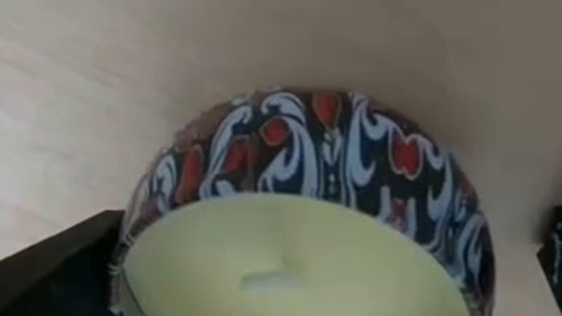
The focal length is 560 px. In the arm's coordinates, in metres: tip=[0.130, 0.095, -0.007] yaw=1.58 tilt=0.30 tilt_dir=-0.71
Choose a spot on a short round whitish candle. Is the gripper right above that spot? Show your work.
Short round whitish candle: at (303, 260)
Where the gripper would land: (339, 225)
Error right in the picture: about -0.004 m
Error up in the picture: about 0.012 m, after correcting for the viewing angle (in raw pixels, the point is below the landing spot)
Picture right, in the arm's axes = (cos(yaw), sin(yaw)) = (cos(1.58), sin(1.58)) = (-0.009, 1.000)
Picture up, in the arm's axes = (-sin(yaw), cos(yaw)) = (-1.000, -0.009)
Move = error right * picture right + error up * picture up = -0.004 * (-0.009, 1.000) + 0.012 * (-1.000, -0.009) = (-0.012, -0.004) m
Goal = tip + move = (0.130, 0.095) + (-0.012, -0.004) = (0.118, 0.091) m
Distance to move = sqrt((-0.012)^2 + (-0.004)^2) = 0.013 m
Lined up (within 0.02 m)? 0.013 < 0.02, so yes
